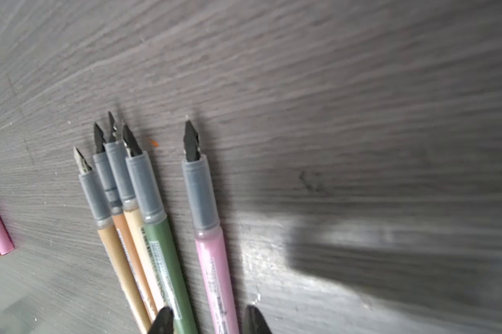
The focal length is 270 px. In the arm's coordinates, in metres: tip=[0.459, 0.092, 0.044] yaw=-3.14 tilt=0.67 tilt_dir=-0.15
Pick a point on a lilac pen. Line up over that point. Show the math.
Lilac pen: at (210, 241)
Spot straight below the gripper: (249, 271)
Offset right in the picture ≈ -0.013 m
Offset up in the picture ≈ 0.014 m
Picture right, in the arm's axes = (cos(yaw), sin(yaw)) = (cos(-3.14), sin(-3.14)) = (-1.000, -0.002)
Picture up, in the arm's axes = (-sin(yaw), cos(yaw)) = (0.002, -1.000)
Move = offset right × picture right + offset up × picture up = -0.013 × (-1.000, -0.002) + 0.014 × (0.002, -1.000) = (0.013, -0.014) m
Target = tip + move = (0.459, 0.092) + (0.013, -0.014) = (0.472, 0.078) m
Distance to move = √(0.013² + (-0.014)²) = 0.019 m
Lined up to begin with (within 0.02 m)? 0.019 < 0.02, so yes
